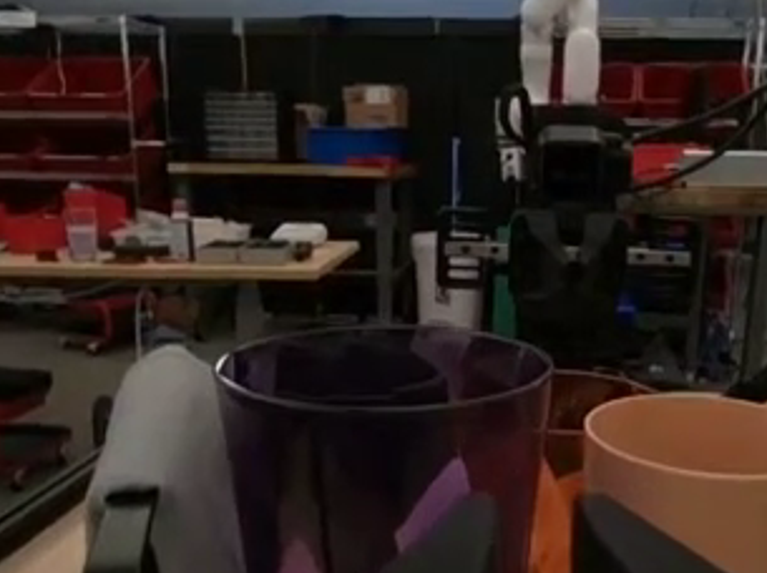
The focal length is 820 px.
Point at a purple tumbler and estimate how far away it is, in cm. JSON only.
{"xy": [380, 415], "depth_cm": 17.7}
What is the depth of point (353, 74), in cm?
480.7
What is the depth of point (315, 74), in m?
4.815
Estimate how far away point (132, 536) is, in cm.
16.5
